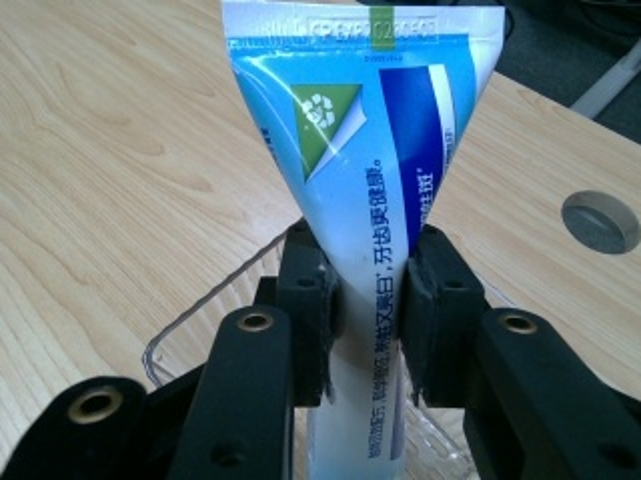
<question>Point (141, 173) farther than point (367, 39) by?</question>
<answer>0.216 meters.</answer>
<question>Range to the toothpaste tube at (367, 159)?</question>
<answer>0.083 meters.</answer>
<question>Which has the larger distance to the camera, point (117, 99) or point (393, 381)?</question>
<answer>Point (117, 99).</answer>
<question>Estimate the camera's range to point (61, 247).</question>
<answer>0.266 meters.</answer>
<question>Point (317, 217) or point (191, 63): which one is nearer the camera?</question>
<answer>Point (317, 217).</answer>
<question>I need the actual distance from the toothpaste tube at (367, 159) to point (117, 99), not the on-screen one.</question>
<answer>0.313 meters.</answer>
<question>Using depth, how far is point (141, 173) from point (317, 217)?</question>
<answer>0.244 meters.</answer>
